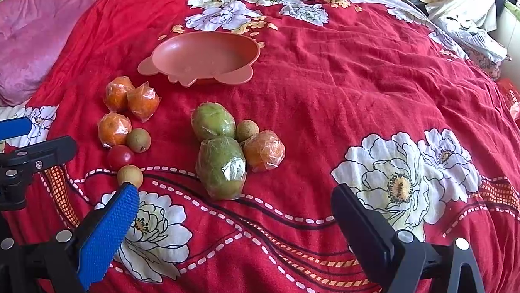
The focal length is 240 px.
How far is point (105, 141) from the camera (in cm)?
22.8
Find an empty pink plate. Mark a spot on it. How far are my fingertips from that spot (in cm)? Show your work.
Where the fingertips would meet: at (236, 185), depth ≈ 12.9 cm
Empty pink plate: at (204, 55), depth ≈ 35.5 cm
Ahead = object depth − fingertip depth = 35.5 − 12.9 = 22.6 cm
Right of the fingertips ≈ -4.8 cm
Down from the fingertips ≈ -13.6 cm
Straight-line distance = √(ahead² + right² + down²) = √(22.6² + (-4.8)² + (-13.6)²) = 26.8 cm
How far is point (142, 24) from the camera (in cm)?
47.7
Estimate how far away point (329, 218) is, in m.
0.17
